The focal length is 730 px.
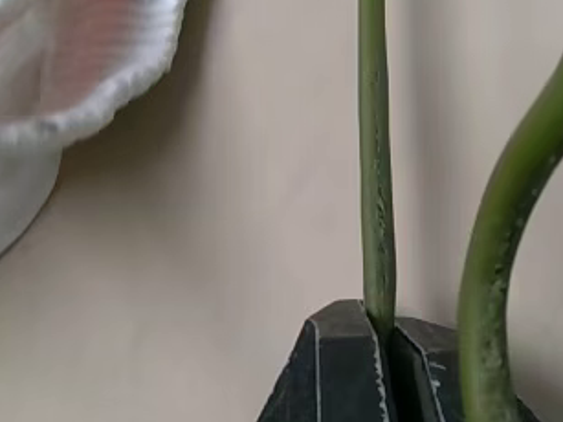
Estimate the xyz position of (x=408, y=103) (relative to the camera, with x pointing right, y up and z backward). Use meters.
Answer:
(0.020, 0.016, -0.112)

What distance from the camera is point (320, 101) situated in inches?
4.57

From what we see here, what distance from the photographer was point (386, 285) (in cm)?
9.7

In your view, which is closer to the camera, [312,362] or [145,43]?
[312,362]

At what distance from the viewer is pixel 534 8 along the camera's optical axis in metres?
0.105

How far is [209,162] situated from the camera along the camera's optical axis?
12.2 centimetres

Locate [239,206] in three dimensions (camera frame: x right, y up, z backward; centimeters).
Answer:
(-0.7, 0.1, -11.7)

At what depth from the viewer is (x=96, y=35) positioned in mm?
130

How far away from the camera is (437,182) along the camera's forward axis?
106 millimetres

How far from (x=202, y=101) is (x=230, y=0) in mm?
19

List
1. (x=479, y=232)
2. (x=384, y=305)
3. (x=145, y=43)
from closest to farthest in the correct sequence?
1. (x=479, y=232)
2. (x=384, y=305)
3. (x=145, y=43)

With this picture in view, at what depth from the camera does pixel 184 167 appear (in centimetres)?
12.4

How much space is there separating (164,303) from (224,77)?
0.039 metres

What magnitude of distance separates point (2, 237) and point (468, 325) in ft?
0.340

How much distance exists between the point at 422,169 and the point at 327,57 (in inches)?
0.98

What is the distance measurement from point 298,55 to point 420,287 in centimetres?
4.3

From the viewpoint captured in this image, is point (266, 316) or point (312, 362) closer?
point (312, 362)

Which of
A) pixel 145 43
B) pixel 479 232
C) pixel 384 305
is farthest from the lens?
pixel 145 43

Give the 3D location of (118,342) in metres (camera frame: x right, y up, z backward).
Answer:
(-0.027, -0.022, -0.122)

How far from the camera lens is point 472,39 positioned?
0.108 metres

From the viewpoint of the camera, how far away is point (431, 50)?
11.1cm

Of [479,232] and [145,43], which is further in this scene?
[145,43]
